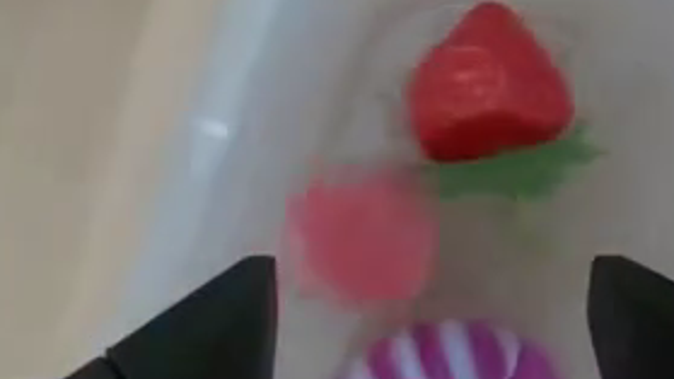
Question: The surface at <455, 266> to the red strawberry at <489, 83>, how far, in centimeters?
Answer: 4.8 centimeters

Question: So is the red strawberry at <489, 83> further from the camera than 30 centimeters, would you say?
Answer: nope

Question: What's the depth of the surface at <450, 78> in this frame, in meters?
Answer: 0.146 meters

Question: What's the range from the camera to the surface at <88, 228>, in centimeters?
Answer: 18.3 centimeters

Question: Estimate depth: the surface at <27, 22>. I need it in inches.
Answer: 7.1 inches

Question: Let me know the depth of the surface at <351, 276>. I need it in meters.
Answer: 0.155 meters

